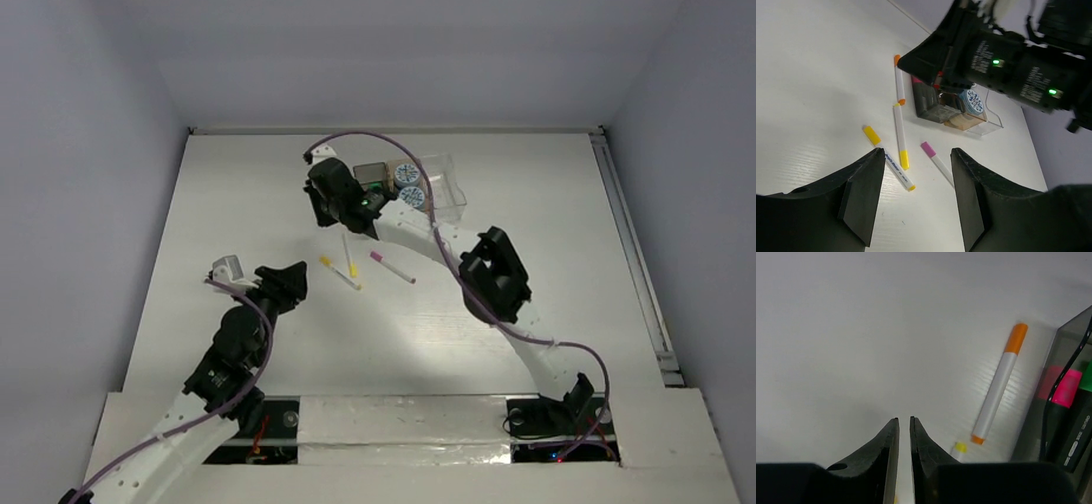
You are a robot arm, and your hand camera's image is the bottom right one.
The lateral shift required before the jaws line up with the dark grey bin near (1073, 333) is 14 cm right.
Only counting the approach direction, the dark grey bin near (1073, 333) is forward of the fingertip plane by 8 cm.
